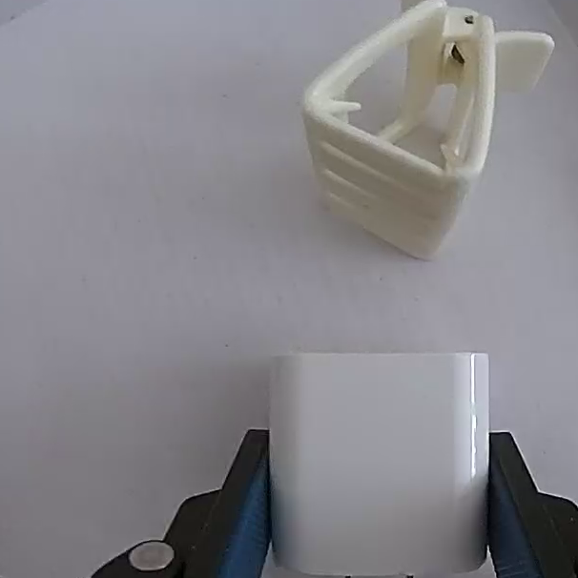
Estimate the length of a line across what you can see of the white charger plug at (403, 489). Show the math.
Actual span ≈ 4.0 cm
Endpoints: (271, 489), (486, 489)
Span in pixels = 486 − 271 = 215 px
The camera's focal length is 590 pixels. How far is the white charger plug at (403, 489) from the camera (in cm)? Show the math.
Depth = focal length × actual span / span in pixels = 590 × 4.0 / 215 = 11.0 cm
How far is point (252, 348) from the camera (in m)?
0.136
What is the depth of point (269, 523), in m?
0.106
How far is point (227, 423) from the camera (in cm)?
13.3
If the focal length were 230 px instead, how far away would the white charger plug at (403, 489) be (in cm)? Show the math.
Depth = focal length × actual span / span in pixels = 230 × 4.0 / 215 = 4.3 cm
